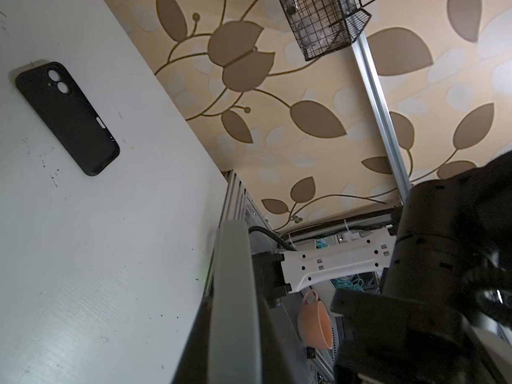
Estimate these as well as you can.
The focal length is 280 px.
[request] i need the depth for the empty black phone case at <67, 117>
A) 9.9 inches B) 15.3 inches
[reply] B)
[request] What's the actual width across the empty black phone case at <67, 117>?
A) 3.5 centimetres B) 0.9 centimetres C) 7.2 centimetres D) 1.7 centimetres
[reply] C)
